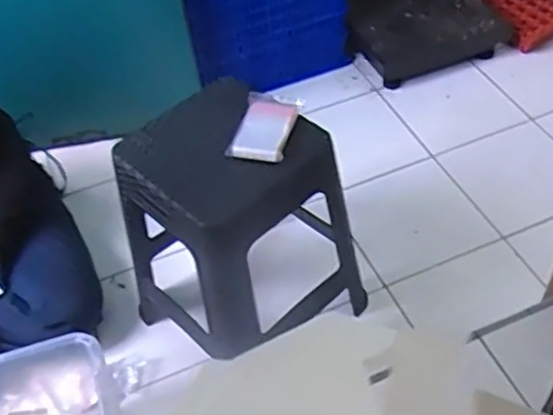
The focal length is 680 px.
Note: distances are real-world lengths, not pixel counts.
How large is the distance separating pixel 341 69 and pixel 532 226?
0.680 m

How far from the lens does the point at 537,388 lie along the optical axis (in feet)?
3.379

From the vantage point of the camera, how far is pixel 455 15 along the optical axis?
5.829ft

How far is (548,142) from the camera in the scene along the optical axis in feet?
5.495

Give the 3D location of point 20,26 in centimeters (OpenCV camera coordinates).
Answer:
(-57.1, -40.3, 153.0)

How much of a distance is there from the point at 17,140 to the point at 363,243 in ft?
2.455

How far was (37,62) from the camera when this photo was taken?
1578mm

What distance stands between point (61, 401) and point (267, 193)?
1.950ft

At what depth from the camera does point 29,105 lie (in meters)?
1.636

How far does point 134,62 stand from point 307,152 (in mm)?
740

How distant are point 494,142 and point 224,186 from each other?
91.9 cm

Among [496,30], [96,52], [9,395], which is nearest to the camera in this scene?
[9,395]

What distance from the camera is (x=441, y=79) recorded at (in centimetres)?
185.0

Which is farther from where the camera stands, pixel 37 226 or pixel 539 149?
pixel 539 149

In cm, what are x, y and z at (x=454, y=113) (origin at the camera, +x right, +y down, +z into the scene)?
(46.8, -24.7, 177.5)

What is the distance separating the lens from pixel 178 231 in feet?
3.464

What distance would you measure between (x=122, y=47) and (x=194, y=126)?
0.595 meters

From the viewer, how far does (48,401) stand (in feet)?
4.183

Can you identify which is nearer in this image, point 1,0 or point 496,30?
point 1,0

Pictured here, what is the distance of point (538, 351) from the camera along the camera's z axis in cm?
103.8

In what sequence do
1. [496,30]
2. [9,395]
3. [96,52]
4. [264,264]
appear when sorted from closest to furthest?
[9,395], [264,264], [96,52], [496,30]

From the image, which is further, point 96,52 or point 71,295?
point 96,52

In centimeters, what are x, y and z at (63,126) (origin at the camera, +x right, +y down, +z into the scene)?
(-53.4, -20.4, 171.6)
